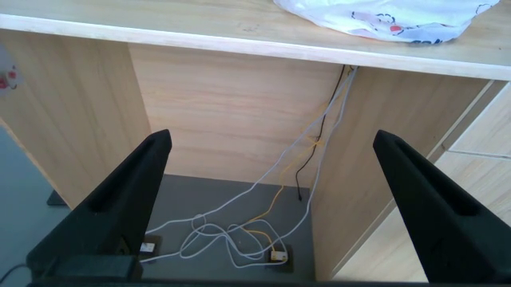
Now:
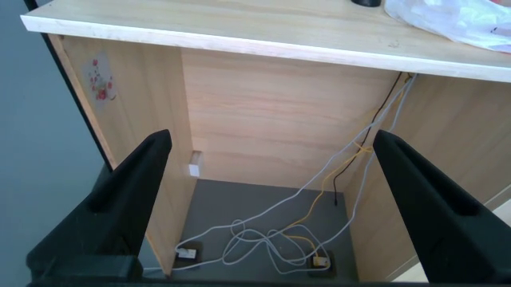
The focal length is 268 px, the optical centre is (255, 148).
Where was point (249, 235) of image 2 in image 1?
[209, 229]
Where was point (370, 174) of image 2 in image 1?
[326, 168]
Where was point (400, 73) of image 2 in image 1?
[344, 66]
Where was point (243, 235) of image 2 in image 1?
[203, 229]
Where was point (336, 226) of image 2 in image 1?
[297, 221]
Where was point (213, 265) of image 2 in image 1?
[170, 259]
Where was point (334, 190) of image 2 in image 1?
[296, 186]
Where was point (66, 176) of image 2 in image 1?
[32, 171]
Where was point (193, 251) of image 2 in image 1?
[151, 245]
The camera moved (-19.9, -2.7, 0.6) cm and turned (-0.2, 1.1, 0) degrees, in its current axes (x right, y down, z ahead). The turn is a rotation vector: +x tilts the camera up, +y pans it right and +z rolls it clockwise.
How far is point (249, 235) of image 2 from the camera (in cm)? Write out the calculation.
Same point in image 1: (209, 229)
Lens distortion: small
With the camera's turn undone = (209, 229) rotated by (0.2, -1.1, 0) degrees = (204, 228)
Shift in x = 204 - 249 = -45 px
Pixels from centre = 204 - 255 = -51 px
Depth = (focal length * move right - pixels from centre * move ahead) / shift = (268 * (-19.9) - (-51) * 0.6) / (-45) = (-5333.2 - (-30.6)) / (-45) = -5302.6 / (-45) = 117.8 cm
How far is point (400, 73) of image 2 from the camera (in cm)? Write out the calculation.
Same point in image 1: (344, 66)
Lens distortion: small
With the camera's turn undone = (344, 66) rotated by (0.2, -1.1, 0) degrees = (338, 65)
Shift in x = 338 - 400 = -62 px
Pixels from centre = 338 - 255 = 83 px
Depth = (focal length * move right - pixels from centre * move ahead) / shift = (268 * (-19.9) - 83 * 0.6) / (-62) = (-5333.2 - 49.8) / (-62) = -5383 / (-62) = 86.8 cm
